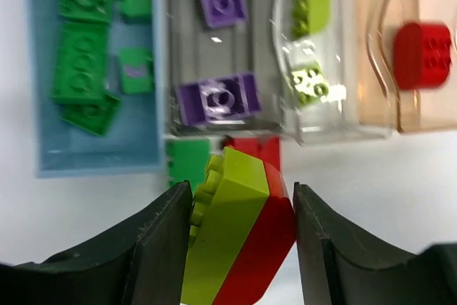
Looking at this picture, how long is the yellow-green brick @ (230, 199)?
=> It comes to about 7.0 cm.
